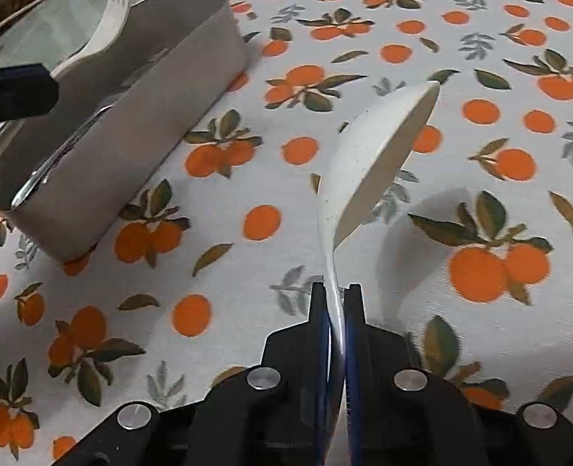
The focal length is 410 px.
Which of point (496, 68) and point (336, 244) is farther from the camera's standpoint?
point (496, 68)

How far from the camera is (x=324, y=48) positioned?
0.276 meters

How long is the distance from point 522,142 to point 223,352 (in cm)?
18.1

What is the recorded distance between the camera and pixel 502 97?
0.683ft

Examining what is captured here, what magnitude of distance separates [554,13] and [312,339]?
318 mm

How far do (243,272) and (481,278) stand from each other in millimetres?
107

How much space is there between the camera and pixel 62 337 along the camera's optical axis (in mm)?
201

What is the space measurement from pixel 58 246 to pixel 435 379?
21.2 centimetres

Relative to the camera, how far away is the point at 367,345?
0.307 feet

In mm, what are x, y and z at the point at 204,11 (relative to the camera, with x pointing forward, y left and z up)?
(283, 68, 168)

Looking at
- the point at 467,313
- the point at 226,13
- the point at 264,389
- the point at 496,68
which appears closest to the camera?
the point at 264,389

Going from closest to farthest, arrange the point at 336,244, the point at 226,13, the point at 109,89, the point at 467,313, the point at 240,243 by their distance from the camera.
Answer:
the point at 336,244 < the point at 467,313 < the point at 240,243 < the point at 226,13 < the point at 109,89

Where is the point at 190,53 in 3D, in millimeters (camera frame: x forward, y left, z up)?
(237, 63, 110)

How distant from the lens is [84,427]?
0.553 feet

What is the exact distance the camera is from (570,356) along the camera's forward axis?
0.129 m

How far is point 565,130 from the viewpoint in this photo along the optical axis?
0.602 feet

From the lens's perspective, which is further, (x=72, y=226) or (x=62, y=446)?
(x=72, y=226)

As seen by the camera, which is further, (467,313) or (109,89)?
(109,89)

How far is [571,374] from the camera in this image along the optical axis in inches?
4.92

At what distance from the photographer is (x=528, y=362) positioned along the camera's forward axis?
0.134m

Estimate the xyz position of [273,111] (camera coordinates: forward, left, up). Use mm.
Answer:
(251, 9, 75)

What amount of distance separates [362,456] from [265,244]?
0.454ft

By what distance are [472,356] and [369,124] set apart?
0.097 m
